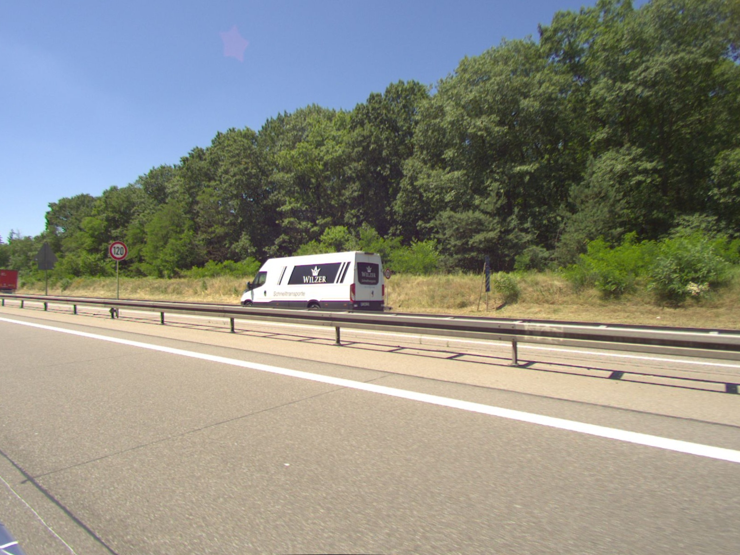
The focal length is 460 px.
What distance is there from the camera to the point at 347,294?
1661 centimetres

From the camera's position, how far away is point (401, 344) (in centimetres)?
1062

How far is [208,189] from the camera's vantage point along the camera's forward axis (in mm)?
69978

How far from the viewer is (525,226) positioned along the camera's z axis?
39217 millimetres

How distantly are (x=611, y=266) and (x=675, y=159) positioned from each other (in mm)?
20138

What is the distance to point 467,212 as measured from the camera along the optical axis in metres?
45.2

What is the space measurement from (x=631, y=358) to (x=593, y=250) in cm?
2395

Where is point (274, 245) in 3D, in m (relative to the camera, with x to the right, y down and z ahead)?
(-13.23, -4.27, 62.62)

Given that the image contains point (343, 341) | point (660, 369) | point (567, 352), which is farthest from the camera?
point (343, 341)

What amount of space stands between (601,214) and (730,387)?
3203 cm

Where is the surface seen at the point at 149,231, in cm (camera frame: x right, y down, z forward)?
(-3769, -774, 7612)

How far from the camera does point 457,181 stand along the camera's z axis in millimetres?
44867

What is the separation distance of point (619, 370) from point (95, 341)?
11.3 m

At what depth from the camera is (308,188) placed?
68950 mm

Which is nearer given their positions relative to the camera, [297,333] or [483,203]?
[297,333]

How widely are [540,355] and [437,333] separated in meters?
2.19

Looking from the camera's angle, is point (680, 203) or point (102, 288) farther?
point (102, 288)

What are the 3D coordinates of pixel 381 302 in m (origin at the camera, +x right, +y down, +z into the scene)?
(0.37, 0.82, 15.67)

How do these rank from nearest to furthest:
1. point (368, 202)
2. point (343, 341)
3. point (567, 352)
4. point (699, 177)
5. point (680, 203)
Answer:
point (567, 352) < point (343, 341) < point (699, 177) < point (680, 203) < point (368, 202)

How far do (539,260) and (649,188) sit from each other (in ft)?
35.7

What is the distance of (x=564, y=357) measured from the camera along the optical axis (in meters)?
8.94

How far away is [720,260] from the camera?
79.0ft

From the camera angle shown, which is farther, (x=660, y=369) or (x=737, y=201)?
(x=737, y=201)
